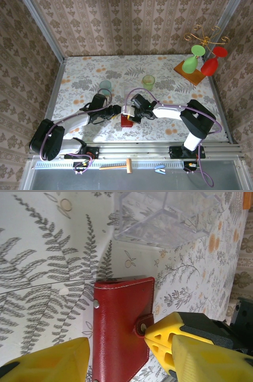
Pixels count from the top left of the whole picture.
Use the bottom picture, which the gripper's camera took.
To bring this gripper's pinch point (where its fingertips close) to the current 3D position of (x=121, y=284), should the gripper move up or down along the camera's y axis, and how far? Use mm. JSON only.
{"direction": "up", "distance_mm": 36}

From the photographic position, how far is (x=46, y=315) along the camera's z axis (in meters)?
0.10

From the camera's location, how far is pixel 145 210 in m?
0.15

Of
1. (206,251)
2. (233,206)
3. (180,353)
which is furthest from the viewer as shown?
(233,206)

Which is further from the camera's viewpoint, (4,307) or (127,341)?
(127,341)

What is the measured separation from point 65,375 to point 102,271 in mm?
88

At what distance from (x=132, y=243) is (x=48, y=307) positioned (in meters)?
0.10

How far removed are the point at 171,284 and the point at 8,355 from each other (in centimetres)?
19.9

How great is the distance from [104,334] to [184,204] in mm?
199

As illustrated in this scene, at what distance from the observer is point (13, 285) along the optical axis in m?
0.09

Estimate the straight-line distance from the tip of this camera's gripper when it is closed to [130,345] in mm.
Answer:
57

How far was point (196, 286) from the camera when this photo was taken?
306 millimetres

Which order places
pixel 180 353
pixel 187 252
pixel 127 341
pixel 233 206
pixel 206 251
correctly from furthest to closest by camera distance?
pixel 233 206
pixel 206 251
pixel 187 252
pixel 127 341
pixel 180 353

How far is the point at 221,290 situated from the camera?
479 millimetres

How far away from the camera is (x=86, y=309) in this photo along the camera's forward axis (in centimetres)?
12.8

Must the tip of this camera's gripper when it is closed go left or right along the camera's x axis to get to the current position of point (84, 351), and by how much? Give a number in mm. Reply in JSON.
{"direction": "left", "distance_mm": 25}

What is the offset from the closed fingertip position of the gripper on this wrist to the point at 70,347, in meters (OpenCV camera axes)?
(-0.030, -0.004, -0.017)

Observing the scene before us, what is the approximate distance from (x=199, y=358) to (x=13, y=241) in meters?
0.11

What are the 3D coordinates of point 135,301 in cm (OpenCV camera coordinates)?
(0.7, 1.3, 14.3)

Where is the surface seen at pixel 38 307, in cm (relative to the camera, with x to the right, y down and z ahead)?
(-5.9, 1.3, 10.0)

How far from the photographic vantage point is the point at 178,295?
25.4cm

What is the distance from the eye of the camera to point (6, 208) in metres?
0.08

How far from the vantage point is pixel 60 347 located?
0.08m

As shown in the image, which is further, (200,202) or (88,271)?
(200,202)

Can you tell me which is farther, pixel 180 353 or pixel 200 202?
pixel 200 202

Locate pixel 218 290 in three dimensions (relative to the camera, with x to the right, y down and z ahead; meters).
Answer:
(0.264, 0.010, 0.446)

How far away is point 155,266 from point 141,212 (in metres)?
0.06
